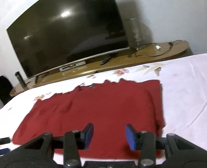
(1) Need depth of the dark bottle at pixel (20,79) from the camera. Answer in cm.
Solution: about 122 cm
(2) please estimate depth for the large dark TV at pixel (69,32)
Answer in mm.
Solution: about 954 mm
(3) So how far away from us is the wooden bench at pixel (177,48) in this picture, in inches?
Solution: about 33 in
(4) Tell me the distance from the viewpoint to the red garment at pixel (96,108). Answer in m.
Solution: about 0.34 m
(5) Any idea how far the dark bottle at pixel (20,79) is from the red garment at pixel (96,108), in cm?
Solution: about 129 cm
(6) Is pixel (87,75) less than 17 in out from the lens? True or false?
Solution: false
